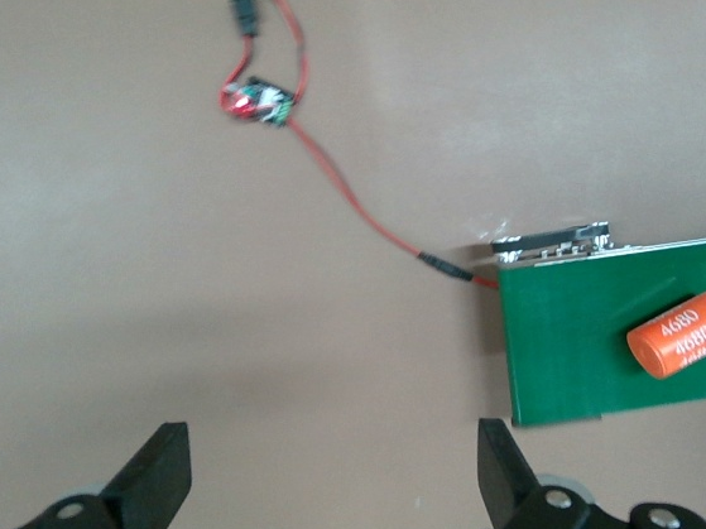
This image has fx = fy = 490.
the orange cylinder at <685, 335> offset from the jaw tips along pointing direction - 25.1 centimetres
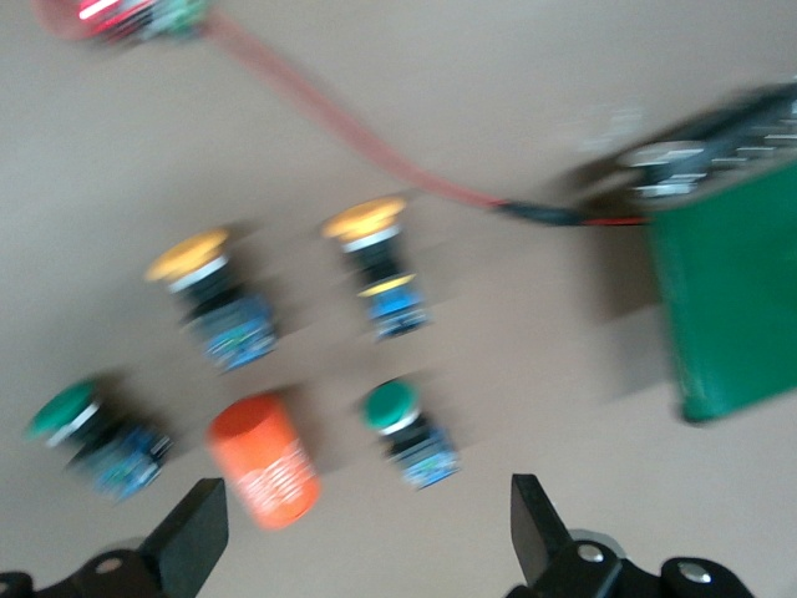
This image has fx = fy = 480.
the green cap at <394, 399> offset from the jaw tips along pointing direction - 16.6 centimetres
